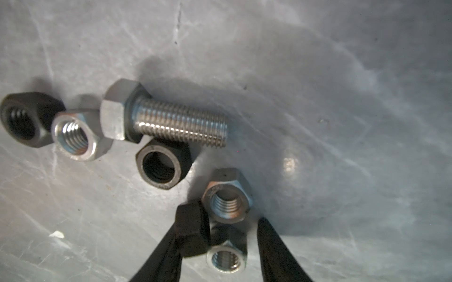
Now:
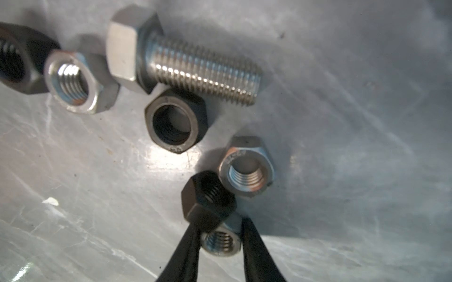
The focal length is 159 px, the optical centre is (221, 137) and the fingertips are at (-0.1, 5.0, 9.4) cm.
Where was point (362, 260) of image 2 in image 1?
[345, 272]
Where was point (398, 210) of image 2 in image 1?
[368, 224]
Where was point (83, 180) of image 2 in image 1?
[86, 213]
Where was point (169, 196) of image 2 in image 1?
[164, 224]
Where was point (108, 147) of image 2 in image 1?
[107, 184]
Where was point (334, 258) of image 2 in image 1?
[320, 272]
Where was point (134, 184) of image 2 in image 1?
[132, 215]
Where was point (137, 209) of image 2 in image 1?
[136, 236]
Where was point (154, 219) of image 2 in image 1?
[151, 245]
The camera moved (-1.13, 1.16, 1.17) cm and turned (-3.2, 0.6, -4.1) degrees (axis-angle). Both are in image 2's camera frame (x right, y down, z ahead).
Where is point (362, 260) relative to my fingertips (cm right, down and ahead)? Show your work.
In image 1: (345, 272)
Lens distortion: small
Corrected for the turn = (345, 272) rotated by (3.2, -0.6, 4.1) degrees = (328, 264)
Disparity in x = 328 - 362 = -34 px
Pixels from centre = 328 - 221 = 107 px
Depth = (focal length * move right - pixels from centre * move ahead) / disparity = (159 * (-1.13) - 107 * 1.17) / (-34) = (-179.67 - 125.19) / (-34) = -304.86 / (-34) = 9.0 cm
Right of the camera ~ 8.0 cm
Down from the camera ~ 6.6 cm
Offset = (right, down, depth) - fingertips = (8.0, 6.6, 9.0) - (-0.1, 5.0, 9.4) = (8.1, 1.6, -0.4) cm
Between the fingers? no
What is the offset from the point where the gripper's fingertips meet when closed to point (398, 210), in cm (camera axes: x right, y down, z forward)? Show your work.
In image 1: (368, 224)
Lens distortion: small
Corrected for the turn = (368, 224) rotated by (3.2, -0.6, 4.1) degrees = (355, 222)
Disparity in x = 355 - 398 = -43 px
Pixels from centre = 355 - 221 = 134 px
Depth = (focal length * move right - pixels from centre * move ahead) / disparity = (159 * (-1.13) - 134 * 1.17) / (-43) = (-179.67 - 156.78) / (-43) = -336.45 / (-43) = 7.8 cm
Right of the camera ~ 8.8 cm
Down from the camera ~ 3.4 cm
Offset = (right, down, depth) - fingertips = (8.8, 3.4, 7.8) - (-0.1, 5.0, 9.4) = (8.9, -1.6, -1.6) cm
Between the fingers? no
